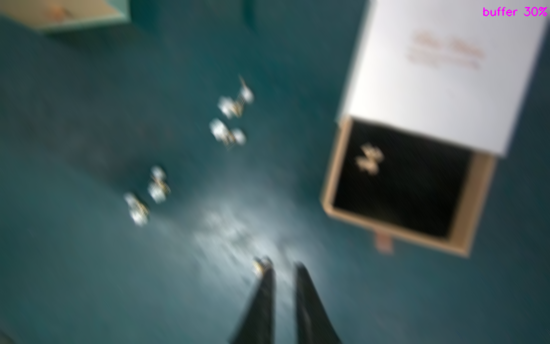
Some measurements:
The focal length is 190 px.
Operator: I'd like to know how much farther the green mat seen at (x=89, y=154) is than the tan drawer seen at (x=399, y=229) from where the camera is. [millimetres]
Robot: 48
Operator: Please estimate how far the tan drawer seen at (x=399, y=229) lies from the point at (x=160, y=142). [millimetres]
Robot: 205
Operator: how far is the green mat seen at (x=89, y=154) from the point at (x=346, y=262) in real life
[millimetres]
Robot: 252
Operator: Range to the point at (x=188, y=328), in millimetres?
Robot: 178
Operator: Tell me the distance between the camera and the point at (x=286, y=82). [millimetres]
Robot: 161
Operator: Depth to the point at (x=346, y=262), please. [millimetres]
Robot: 160
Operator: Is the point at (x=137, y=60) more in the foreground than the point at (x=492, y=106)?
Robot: no
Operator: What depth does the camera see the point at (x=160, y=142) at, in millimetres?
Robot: 175
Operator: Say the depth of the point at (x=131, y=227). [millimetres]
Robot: 181
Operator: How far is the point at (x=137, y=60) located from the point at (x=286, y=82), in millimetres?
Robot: 138
